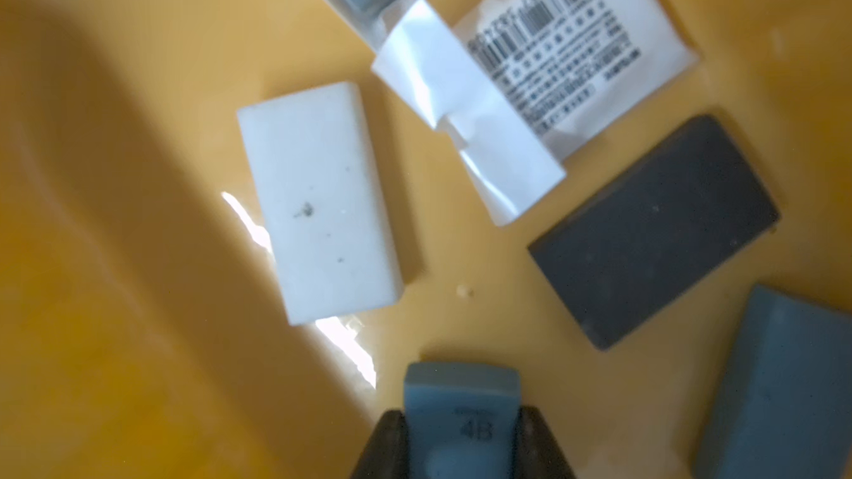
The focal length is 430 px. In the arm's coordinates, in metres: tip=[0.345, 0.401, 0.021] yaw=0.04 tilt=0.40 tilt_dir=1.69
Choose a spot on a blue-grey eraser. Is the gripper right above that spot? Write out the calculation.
Blue-grey eraser: at (460, 390)
Where the gripper would land: (451, 437)
Error right in the image ≈ 0.003 m
Error up in the image ≈ 0.014 m
Image right, in the arm's axes = (cos(yaw), sin(yaw)) = (cos(0.04), sin(0.04)) = (0.999, 0.040)
Image up, in the arm's axes = (-sin(yaw), cos(yaw)) = (-0.040, 0.999)
Move = error right × image right + error up × image up = 0.003 × (0.999, 0.040) + 0.014 × (-0.040, 0.999) = (0.002, 0.014) m
New position = tip + move = (0.345, 0.401) + (0.002, 0.014) = (0.347, 0.415) m
Distance to move = √(0.002² + 0.014²) = 0.014 m
Lined up (within 0.02 m)? 0.014 < 0.02, so yes
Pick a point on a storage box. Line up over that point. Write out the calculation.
Storage box: at (37, 278)
Where the gripper would land: (451, 437)
Error right in the image ≈ -0.081 m
Error up in the image ≈ 0.036 m
Image right, in the arm's axes = (cos(yaw), sin(yaw)) = (cos(0.04), sin(0.04)) = (0.999, 0.040)
Image up, in the arm's axes = (-sin(yaw), cos(yaw)) = (-0.040, 0.999)
Move = error right × image right + error up × image up = -0.081 × (0.999, 0.040) + 0.036 × (-0.040, 0.999) = (-0.082, 0.033) m
New position = tip + move = (0.345, 0.401) + (-0.082, 0.033) = (0.263, 0.434) m
Distance to move = √((-0.082)² + 0.033²) = 0.088 m
Lined up already (within 0.02 m)? 0.088 ≥ 0.02, so no
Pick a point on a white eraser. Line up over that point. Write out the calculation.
White eraser: at (321, 203)
Where the gripper would land: (451, 437)
Error right in the image ≈ -0.027 m
Error up in the image ≈ 0.049 m
Image right, in the arm's axes = (cos(yaw), sin(yaw)) = (cos(0.04), sin(0.04)) = (0.999, 0.040)
Image up, in the arm's axes = (-sin(yaw), cos(yaw)) = (-0.040, 0.999)
Move = error right × image right + error up × image up = -0.027 × (0.999, 0.040) + 0.049 × (-0.040, 0.999) = (-0.029, 0.048) m
New position = tip + move = (0.345, 0.401) + (-0.029, 0.048) = (0.316, 0.449) m
Distance to move = √((-0.029)² + 0.048²) = 0.056 m
Lined up already (within 0.02 m)? 0.056 ≥ 0.02, so no
